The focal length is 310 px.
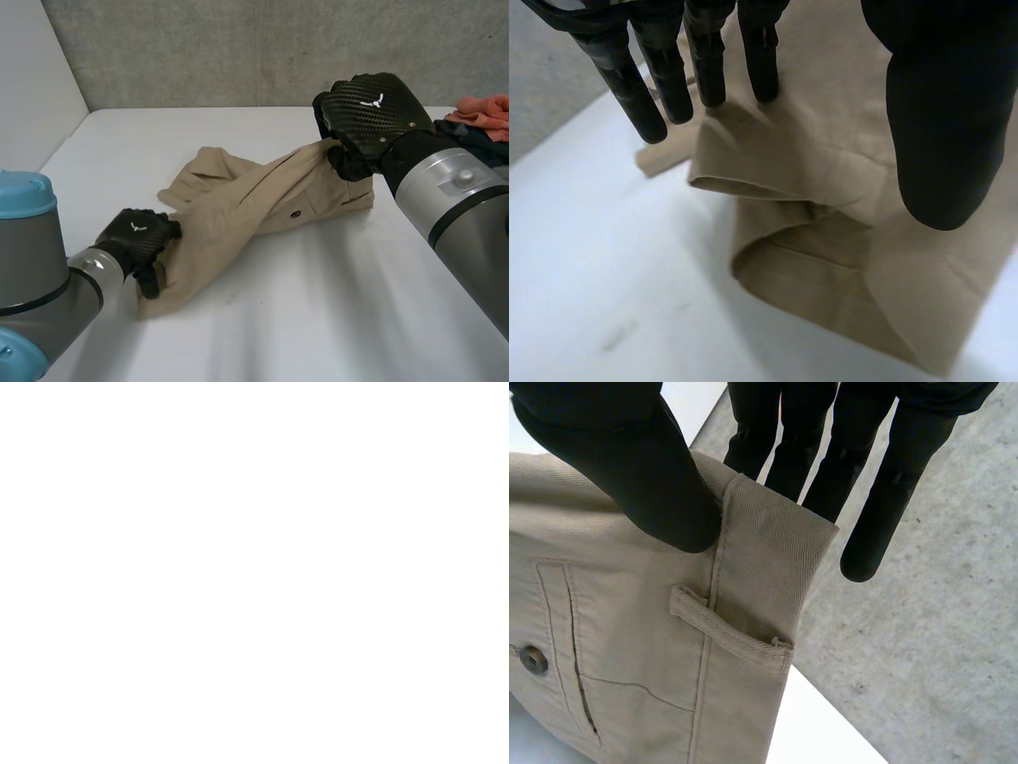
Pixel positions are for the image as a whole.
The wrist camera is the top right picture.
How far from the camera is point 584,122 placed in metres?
0.551

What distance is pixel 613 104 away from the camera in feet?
1.839

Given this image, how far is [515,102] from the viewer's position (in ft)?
1.869

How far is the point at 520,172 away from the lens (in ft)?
1.700

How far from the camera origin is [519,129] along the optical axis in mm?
588

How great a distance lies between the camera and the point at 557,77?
0.590 meters

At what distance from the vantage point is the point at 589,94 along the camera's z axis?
630 mm

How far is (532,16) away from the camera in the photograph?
1.766ft

